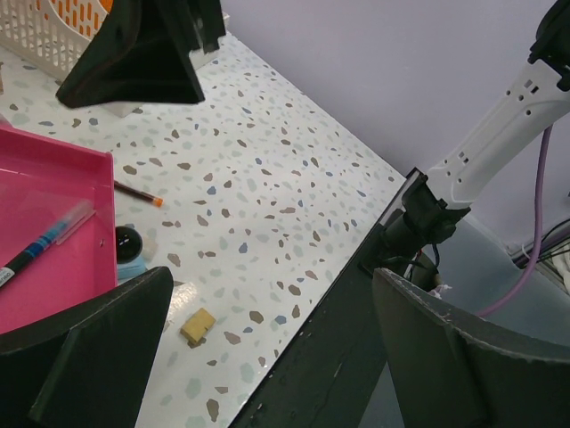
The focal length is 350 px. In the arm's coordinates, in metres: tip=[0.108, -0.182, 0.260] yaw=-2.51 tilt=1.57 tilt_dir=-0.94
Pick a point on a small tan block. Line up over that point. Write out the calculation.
Small tan block: at (200, 323)
Spot straight below the gripper: (168, 409)
Error right in the image: about 0.014 m
Error up in the image: about 0.082 m
Image right, in the arm's axes = (cos(yaw), sin(yaw)) = (cos(-2.51), sin(-2.51)) = (-0.807, -0.590)
Image up, in the arm's axes = (-sin(yaw), cos(yaw)) = (0.590, -0.807)
Move = error right * image right + error up * image up = 0.014 * (-0.807, -0.590) + 0.082 * (0.590, -0.807) = (0.037, -0.074) m
New position = tip + move = (0.108, -0.182) + (0.037, -0.074) = (0.145, -0.256) m
Distance to move = sqrt(0.037^2 + (-0.074)^2) = 0.083 m
Lined up already (within 0.02 m)? 0.083 >= 0.02, so no
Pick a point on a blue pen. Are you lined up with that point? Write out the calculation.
Blue pen: at (80, 214)
Spot straight below the gripper: (168, 409)
Error right in the image: about -0.114 m
Error up in the image: about 0.109 m
Image right, in the arm's axes = (cos(yaw), sin(yaw)) = (cos(-2.51), sin(-2.51)) = (-0.807, -0.590)
Image up, in the arm's axes = (-sin(yaw), cos(yaw)) = (0.590, -0.807)
Move = error right * image right + error up * image up = -0.114 * (-0.807, -0.590) + 0.109 * (0.590, -0.807) = (0.156, -0.021) m
New position = tip + move = (0.108, -0.182) + (0.156, -0.021) = (0.264, -0.203) m
Distance to move = sqrt(0.156^2 + (-0.021)^2) = 0.157 m
Lined up (within 0.02 m)? 0.157 >= 0.02, so no
